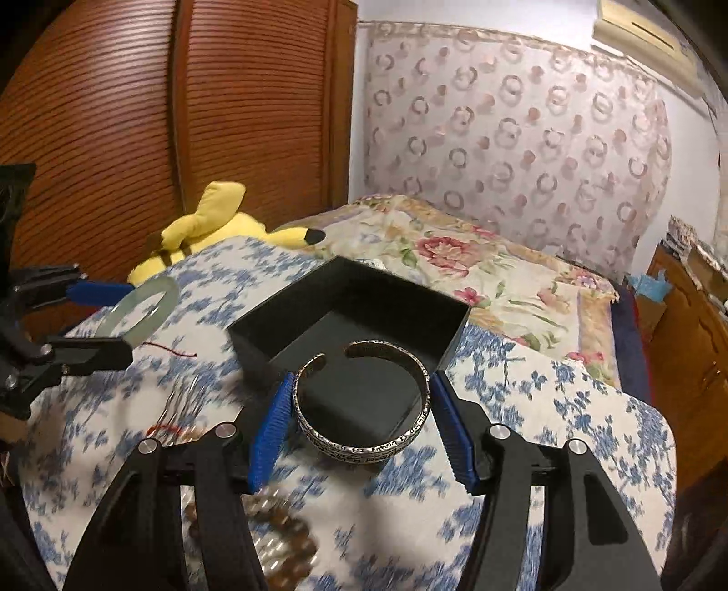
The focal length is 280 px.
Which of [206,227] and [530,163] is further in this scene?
[530,163]

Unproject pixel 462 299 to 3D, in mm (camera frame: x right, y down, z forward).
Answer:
(291, -21, 785)

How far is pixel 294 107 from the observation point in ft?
2.977

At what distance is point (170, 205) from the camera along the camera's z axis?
711 mm

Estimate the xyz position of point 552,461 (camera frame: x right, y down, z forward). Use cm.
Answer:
(5.8, 4.7, 6.1)

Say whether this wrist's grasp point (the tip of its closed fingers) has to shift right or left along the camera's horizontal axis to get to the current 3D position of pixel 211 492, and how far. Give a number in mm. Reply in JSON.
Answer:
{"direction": "left", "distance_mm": 39}

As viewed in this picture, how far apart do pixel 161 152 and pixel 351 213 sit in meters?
0.842

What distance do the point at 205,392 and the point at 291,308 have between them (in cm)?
10.2

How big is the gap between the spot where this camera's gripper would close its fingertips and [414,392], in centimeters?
8.0

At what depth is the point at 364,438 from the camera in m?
0.131

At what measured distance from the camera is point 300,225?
3.400 ft

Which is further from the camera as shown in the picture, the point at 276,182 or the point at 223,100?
the point at 276,182

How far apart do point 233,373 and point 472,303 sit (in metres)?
0.709

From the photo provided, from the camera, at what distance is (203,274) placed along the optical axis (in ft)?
1.092

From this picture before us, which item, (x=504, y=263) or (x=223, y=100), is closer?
(x=223, y=100)

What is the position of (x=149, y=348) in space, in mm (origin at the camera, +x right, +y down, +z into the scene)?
(-218, 43, 223)

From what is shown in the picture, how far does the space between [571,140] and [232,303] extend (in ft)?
6.619

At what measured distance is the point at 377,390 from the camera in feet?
0.654

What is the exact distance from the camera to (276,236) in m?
0.693

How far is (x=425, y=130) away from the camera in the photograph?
1704 mm

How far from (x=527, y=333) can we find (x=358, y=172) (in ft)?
6.470

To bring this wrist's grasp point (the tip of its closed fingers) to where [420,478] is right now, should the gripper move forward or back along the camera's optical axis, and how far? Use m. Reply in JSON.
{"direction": "forward", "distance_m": 0.023}

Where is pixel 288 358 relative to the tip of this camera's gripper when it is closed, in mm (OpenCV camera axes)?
(-63, 7, 97)

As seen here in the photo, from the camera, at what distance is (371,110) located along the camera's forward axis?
71.30 inches

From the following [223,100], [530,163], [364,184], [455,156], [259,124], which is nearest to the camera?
[223,100]

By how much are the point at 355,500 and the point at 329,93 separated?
1.391 meters

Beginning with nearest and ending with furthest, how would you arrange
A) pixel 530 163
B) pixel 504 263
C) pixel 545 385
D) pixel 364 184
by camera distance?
pixel 545 385 < pixel 504 263 < pixel 530 163 < pixel 364 184
